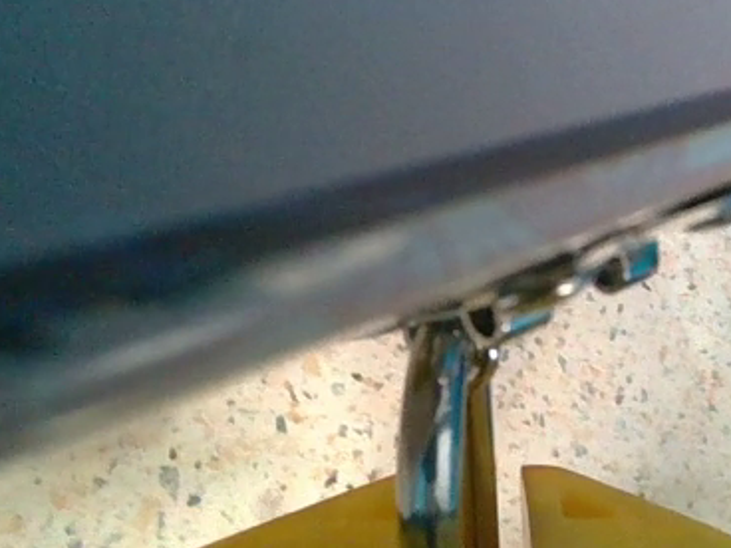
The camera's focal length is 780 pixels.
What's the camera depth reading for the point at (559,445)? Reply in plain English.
About 18.1 centimeters from the camera.
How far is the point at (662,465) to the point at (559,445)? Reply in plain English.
About 4.1 centimeters apart.
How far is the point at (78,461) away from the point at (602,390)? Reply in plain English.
I'd say 12.1 centimeters.
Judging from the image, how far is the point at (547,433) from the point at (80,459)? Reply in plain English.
They're about 10.1 centimeters apart.
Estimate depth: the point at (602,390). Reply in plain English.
Estimated at 19.0 centimeters.
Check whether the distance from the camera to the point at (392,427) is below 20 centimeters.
Yes.
